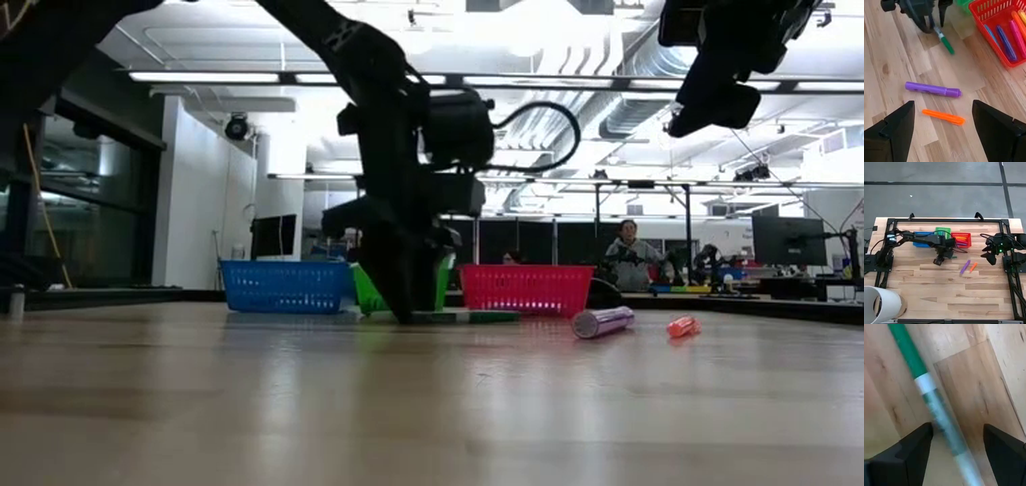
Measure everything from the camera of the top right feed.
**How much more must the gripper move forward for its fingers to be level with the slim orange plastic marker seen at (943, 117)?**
The slim orange plastic marker seen at (943, 117) is 0.144 metres ahead.

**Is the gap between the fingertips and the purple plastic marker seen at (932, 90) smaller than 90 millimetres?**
Nope.

